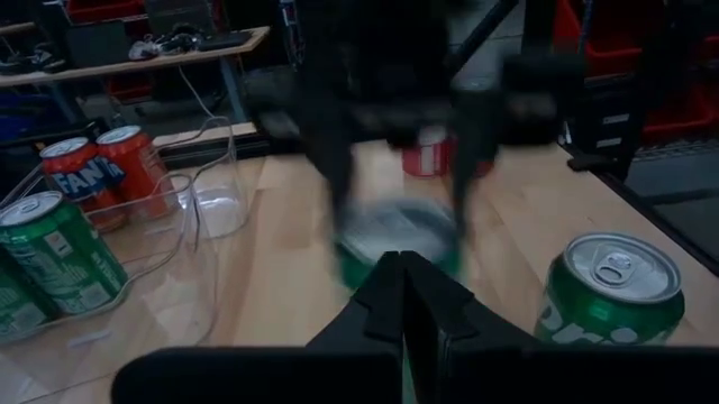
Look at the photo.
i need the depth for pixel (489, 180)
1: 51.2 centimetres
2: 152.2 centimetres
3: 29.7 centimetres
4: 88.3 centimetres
1
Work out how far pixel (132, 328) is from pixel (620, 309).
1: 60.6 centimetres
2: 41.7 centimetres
2
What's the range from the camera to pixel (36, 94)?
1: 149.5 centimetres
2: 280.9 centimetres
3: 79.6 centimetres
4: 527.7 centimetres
2
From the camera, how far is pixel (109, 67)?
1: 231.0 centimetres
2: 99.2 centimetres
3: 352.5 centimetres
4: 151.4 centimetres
1
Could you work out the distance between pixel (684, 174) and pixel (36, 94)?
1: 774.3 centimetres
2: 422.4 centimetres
2
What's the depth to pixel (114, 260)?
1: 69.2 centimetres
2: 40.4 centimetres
2
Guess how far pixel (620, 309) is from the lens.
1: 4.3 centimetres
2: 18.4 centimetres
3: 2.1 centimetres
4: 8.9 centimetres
2
